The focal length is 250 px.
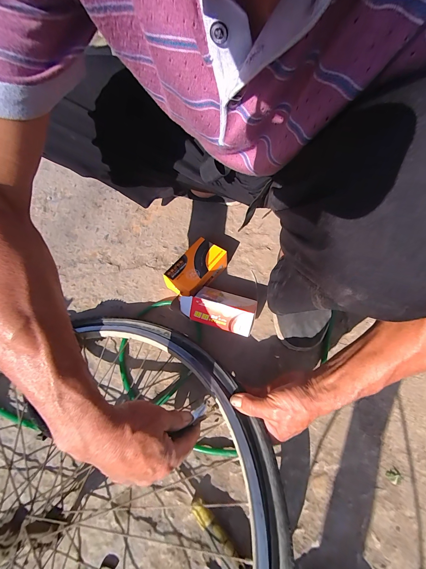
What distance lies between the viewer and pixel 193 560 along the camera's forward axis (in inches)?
13.08

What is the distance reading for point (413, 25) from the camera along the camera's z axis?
0.409ft

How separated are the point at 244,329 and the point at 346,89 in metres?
0.347

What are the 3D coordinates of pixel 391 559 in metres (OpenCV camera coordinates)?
(0.225, 0.345, 0.317)

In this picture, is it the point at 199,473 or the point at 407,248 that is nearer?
the point at 407,248

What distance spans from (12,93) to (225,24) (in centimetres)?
16.0

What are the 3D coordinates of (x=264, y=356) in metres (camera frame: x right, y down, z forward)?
(0.095, 0.133, 0.465)

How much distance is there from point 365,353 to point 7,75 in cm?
43.3

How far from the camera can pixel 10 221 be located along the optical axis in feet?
0.748

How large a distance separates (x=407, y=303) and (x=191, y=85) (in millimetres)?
223

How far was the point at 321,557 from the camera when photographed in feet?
1.065

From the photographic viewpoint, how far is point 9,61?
0.179 m

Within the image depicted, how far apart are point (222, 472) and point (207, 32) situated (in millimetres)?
497

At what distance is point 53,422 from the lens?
9.22 inches

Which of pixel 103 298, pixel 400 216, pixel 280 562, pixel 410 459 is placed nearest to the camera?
pixel 400 216

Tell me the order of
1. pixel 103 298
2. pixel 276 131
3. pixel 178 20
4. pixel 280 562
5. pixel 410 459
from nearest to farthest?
1. pixel 178 20
2. pixel 276 131
3. pixel 280 562
4. pixel 410 459
5. pixel 103 298

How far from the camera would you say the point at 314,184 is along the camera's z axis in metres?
0.167

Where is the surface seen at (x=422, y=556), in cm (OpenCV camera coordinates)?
(26.4, 34.2, 31.7)

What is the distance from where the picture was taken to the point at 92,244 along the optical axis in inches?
25.00

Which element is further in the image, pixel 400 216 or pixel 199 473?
pixel 199 473

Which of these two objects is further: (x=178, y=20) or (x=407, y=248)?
(x=178, y=20)

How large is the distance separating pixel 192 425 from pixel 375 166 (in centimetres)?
34.6

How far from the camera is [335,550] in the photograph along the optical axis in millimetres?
327
